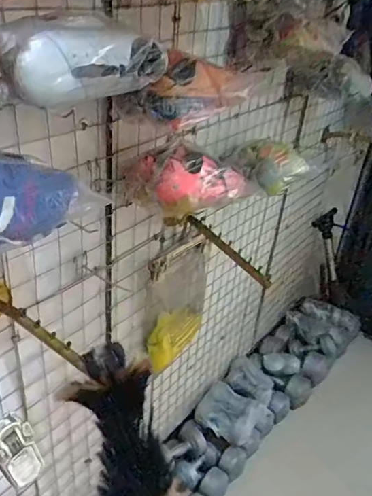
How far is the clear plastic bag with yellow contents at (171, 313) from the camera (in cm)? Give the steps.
Edge pixels: (177, 242), (166, 368)
Actual span ≈ 33.3 cm
Span in the image = √((177 − 166)² + (368 − 242)²) = 126 px
Focal length ≈ 450 px
Distance = focal length × actual span ÷ span in the image = 450 × 33.3 ÷ 126 = 118.9 cm
